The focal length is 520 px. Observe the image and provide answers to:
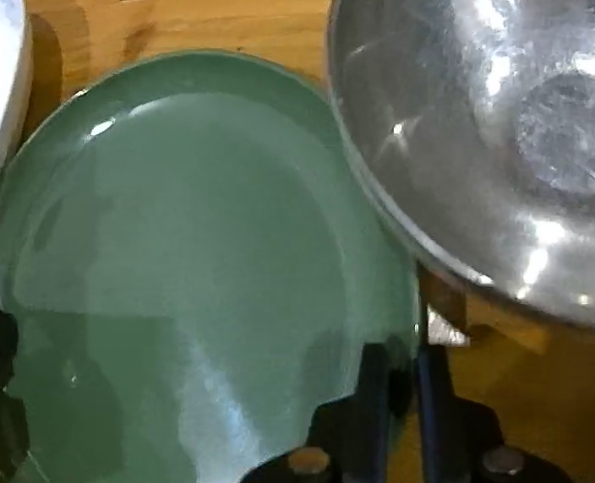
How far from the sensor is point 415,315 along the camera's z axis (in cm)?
12.8

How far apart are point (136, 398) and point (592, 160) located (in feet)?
0.51

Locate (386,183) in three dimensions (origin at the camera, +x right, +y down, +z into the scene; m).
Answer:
(0.016, -0.010, 0.092)

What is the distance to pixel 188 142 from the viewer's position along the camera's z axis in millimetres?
175

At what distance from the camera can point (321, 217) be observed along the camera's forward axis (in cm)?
15.3

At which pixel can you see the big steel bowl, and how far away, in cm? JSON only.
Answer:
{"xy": [585, 99], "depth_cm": 11.4}

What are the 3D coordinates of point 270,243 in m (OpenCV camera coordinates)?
(-0.008, 0.001, 0.160)

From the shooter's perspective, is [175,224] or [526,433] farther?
[175,224]

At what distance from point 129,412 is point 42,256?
0.07m

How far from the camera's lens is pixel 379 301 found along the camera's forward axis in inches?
5.49

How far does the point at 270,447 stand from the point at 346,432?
6.0 cm

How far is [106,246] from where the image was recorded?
0.18 meters

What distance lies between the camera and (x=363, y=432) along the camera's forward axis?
0.09 meters

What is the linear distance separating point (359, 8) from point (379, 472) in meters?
0.09

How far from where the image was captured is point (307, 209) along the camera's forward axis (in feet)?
0.51

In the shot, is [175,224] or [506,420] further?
[175,224]

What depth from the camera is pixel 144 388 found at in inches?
6.47

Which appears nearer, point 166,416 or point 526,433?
point 526,433
